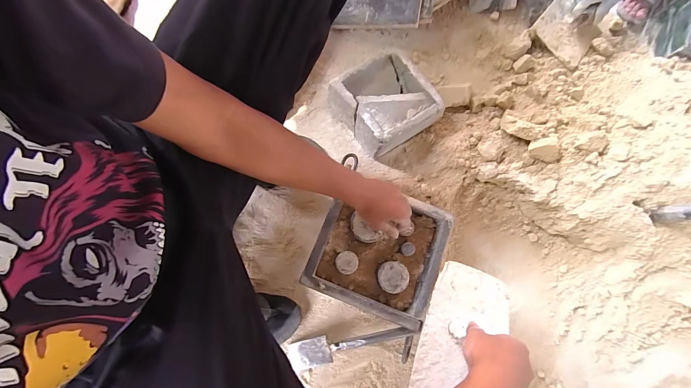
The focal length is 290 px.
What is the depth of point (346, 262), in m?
0.57
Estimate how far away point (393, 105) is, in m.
0.68
